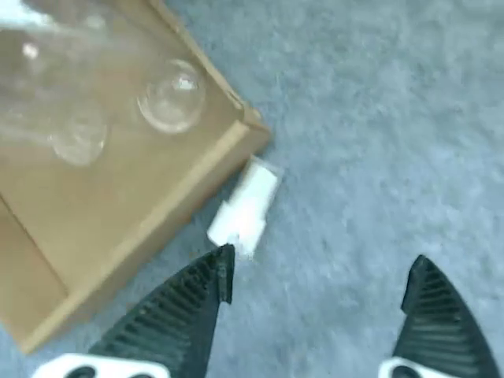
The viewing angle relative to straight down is 19°.
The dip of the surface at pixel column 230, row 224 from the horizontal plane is 6°.
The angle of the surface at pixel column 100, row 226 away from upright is 90°.
